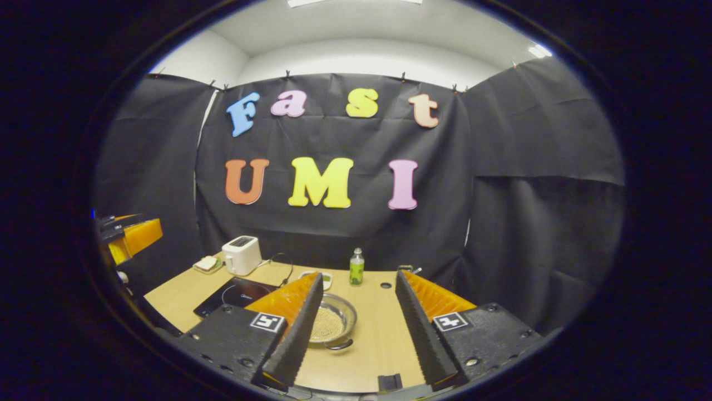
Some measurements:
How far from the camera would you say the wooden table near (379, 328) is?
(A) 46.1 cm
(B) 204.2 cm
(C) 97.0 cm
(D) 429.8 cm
(A)
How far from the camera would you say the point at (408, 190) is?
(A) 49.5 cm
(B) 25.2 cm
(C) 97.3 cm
(C)
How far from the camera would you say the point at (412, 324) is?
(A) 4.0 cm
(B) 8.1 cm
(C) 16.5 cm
(B)
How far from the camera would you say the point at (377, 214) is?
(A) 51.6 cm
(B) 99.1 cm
(B)
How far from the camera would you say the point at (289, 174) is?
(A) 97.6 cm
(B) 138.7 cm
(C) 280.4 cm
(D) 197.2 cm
(A)
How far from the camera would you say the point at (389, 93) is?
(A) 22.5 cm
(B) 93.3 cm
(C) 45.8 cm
(B)
